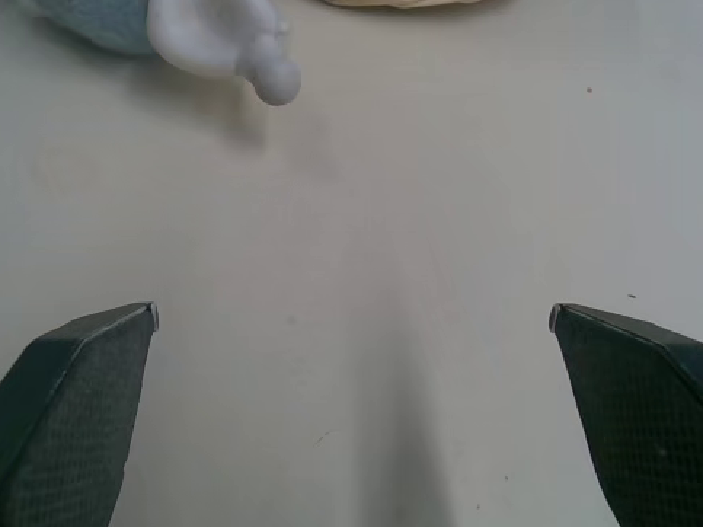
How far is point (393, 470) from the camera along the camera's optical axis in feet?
0.432

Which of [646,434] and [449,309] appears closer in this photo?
[646,434]

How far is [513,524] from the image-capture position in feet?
0.421

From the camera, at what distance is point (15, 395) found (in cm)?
6.2

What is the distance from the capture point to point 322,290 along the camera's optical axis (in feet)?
0.532

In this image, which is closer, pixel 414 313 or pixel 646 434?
pixel 646 434

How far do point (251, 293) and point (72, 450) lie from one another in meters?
0.092

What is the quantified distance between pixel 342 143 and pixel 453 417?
0.350 feet

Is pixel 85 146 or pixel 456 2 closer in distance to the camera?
pixel 85 146

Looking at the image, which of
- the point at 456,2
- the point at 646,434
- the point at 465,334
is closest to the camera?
the point at 646,434

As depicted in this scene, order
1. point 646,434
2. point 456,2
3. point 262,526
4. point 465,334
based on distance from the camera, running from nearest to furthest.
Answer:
point 646,434 < point 262,526 < point 465,334 < point 456,2

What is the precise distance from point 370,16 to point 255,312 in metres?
0.166

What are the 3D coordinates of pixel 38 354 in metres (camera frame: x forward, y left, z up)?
(0.068, 0.039, -0.011)

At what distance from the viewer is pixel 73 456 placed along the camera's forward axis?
0.218 ft

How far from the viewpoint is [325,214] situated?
7.17 inches

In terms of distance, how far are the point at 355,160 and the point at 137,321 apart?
0.127 meters

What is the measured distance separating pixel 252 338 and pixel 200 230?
0.133 feet

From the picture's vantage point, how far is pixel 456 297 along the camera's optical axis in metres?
0.170

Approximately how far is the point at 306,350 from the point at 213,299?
29 millimetres

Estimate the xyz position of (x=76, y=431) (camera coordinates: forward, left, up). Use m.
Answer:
(0.067, 0.033, -0.020)

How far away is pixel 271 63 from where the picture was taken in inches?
6.71

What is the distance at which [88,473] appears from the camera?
70mm

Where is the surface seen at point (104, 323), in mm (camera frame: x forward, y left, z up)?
(78, 35, -8)
